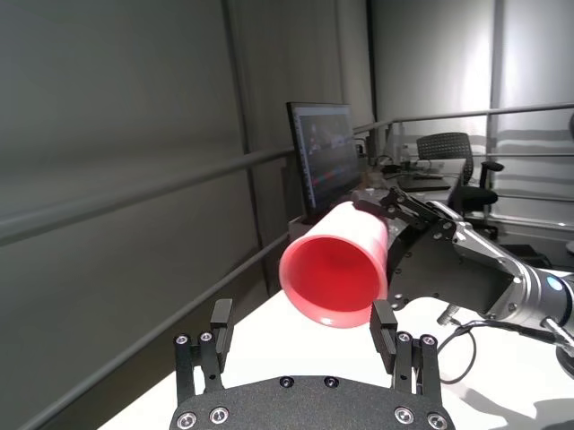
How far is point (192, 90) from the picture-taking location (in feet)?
4.056

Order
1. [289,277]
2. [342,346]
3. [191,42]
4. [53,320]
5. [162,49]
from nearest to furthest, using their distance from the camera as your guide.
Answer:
[289,277] < [342,346] < [53,320] < [162,49] < [191,42]

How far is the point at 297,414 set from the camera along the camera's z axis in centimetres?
9.6

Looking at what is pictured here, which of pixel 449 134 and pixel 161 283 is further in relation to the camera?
pixel 449 134

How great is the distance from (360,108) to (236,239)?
2016 mm

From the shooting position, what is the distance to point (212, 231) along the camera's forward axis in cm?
132.8

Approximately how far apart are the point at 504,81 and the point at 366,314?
315.4 centimetres

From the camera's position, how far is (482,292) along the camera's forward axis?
28.3 centimetres

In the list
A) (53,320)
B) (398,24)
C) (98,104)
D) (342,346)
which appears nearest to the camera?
(342,346)

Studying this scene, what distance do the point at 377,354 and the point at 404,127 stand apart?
303.0 centimetres

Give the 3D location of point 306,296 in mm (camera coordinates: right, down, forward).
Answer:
(15, 55, 233)

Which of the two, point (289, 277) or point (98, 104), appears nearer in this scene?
point (289, 277)

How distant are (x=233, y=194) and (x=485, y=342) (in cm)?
108.8

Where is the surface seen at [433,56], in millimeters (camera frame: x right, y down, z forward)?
(1245, -1312, 2898)

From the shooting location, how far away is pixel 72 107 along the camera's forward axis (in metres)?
0.864

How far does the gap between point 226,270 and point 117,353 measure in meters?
0.524

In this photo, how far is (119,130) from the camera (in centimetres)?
98.2

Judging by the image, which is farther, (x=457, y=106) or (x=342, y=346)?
(x=457, y=106)

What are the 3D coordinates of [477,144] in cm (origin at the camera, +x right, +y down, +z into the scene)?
(162.6, -58.7, 293.0)

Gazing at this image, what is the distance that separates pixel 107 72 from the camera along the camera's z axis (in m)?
0.946

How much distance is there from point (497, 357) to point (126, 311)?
909 millimetres

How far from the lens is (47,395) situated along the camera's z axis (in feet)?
2.654

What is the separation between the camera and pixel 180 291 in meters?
1.194
